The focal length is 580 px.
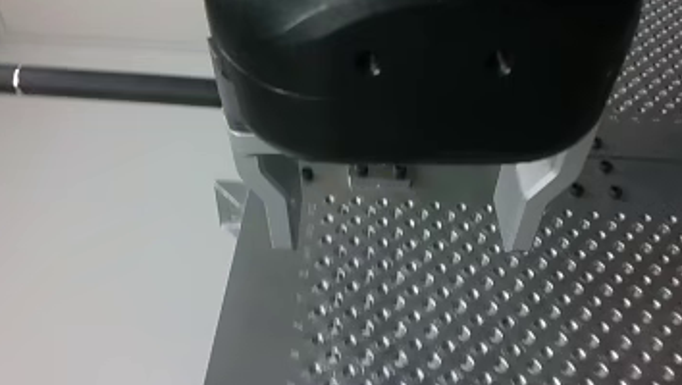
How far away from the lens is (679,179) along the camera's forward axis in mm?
470

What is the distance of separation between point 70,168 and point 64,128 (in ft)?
0.574

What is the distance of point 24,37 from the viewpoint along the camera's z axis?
1.865 metres

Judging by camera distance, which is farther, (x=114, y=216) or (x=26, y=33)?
(x=26, y=33)

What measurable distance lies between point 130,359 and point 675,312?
978 mm

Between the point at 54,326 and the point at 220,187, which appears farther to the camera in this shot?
the point at 54,326

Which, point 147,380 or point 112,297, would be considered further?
point 112,297

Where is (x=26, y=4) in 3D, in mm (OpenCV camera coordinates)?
(-947, -565, 1810)

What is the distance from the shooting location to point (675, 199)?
0.454 m

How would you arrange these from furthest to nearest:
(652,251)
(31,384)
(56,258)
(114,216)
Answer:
(114,216), (56,258), (31,384), (652,251)

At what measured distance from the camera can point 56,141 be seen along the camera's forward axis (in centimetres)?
155.6

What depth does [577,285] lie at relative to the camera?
393 millimetres

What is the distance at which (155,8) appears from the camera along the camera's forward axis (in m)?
1.801

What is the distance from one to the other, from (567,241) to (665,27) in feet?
1.237

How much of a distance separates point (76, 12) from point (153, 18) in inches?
9.02

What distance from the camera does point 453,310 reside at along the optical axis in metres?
0.374

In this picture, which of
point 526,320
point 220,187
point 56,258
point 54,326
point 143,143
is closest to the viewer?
point 526,320

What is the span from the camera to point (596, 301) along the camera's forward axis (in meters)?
0.385

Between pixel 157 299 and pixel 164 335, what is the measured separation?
0.092 metres

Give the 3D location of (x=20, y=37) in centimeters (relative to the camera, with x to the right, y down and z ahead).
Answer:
(-99.5, -48.1, 186.6)

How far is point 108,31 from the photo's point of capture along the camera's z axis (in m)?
1.845

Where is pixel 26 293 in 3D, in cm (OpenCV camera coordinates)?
(-63.6, 20.5, 120.4)

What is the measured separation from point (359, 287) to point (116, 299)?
37.45 inches
